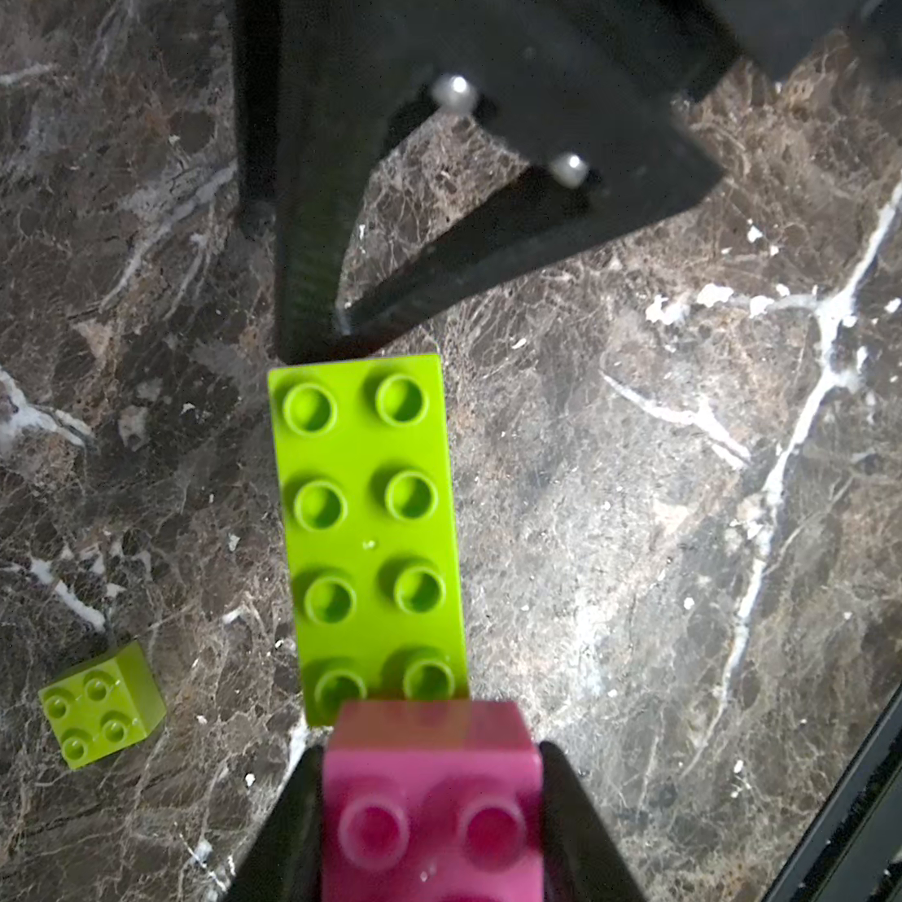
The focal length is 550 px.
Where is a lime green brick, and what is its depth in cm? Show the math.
Location: (360, 429)
Opposite edges: (287, 548), (455, 531)
Size in pixels = √((455 − 287)² + (548 − 531)²) = 169 px
Physical size ≈ 3.1 cm
Distance = focal length × physical size / size in pixels = 550 × 3.1 / 169 = 10.1 cm
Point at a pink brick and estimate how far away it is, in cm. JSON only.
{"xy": [430, 768], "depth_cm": 7.3}
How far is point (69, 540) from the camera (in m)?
0.222
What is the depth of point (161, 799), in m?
0.229
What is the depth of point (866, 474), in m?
0.234
